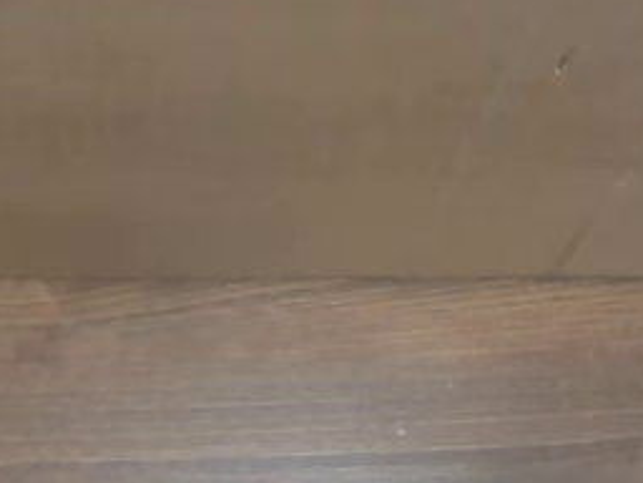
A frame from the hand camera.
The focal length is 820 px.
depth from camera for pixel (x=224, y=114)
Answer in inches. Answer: 21.5 inches
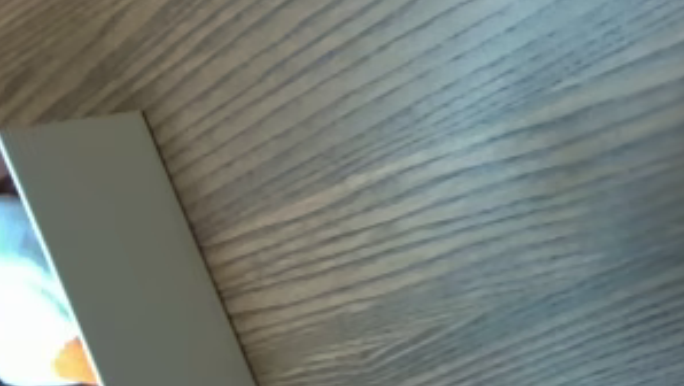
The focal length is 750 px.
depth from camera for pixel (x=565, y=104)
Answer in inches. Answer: 11.3 inches
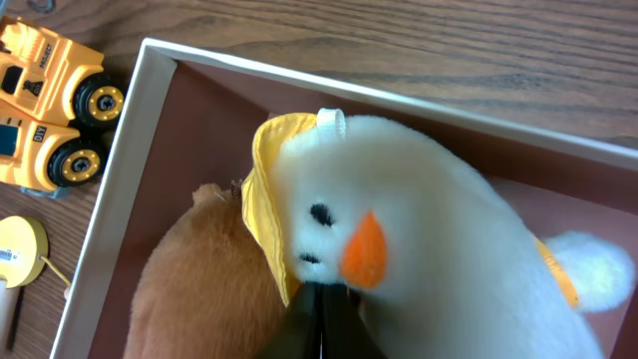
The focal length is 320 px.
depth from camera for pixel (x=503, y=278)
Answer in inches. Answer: 3.1 inches
